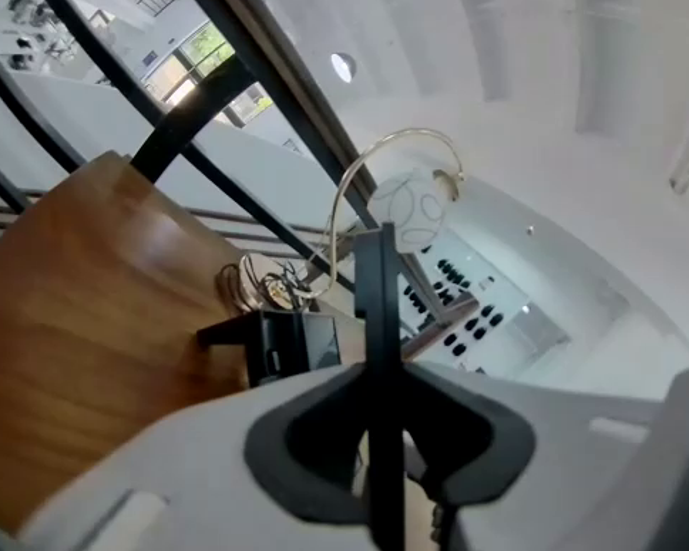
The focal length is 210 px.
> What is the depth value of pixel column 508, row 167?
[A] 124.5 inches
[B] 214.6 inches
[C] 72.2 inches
C
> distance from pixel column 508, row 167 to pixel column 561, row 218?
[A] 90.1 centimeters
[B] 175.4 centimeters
A
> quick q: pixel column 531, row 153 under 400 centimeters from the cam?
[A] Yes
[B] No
A
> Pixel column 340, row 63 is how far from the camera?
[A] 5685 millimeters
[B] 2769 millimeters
B
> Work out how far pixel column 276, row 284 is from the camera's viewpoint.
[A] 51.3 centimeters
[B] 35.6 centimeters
B
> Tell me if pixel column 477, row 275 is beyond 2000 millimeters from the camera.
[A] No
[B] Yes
B
